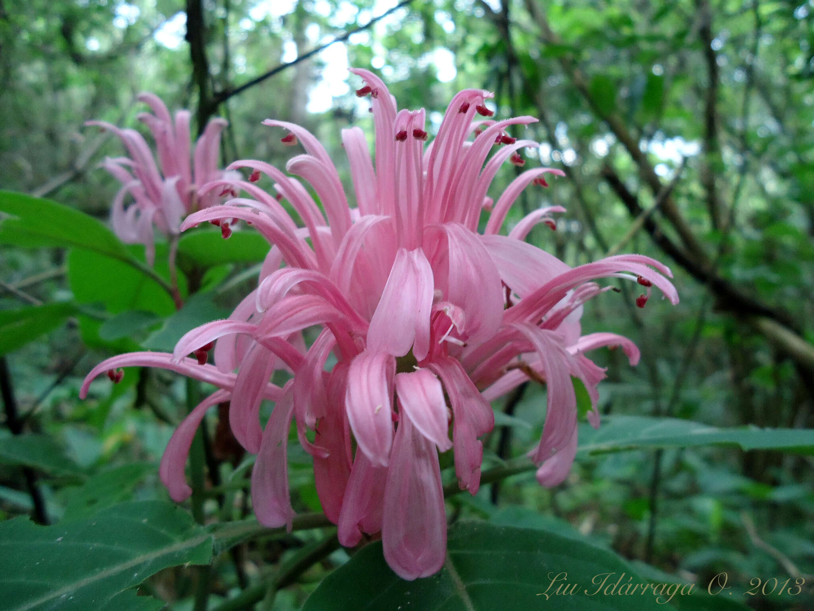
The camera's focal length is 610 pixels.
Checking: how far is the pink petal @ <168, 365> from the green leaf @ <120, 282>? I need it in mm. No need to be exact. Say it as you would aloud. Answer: One hundred nineteen millimetres.
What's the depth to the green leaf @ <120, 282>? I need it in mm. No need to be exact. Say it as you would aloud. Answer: Two hundred thirty-six millimetres.
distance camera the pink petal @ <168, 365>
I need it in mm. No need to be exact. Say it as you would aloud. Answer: One hundred thirty-five millimetres.
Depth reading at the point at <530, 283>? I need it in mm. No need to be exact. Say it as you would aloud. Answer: One hundred thirty-nine millimetres.
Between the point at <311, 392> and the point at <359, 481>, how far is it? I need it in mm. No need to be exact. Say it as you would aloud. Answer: Twenty-one millimetres.
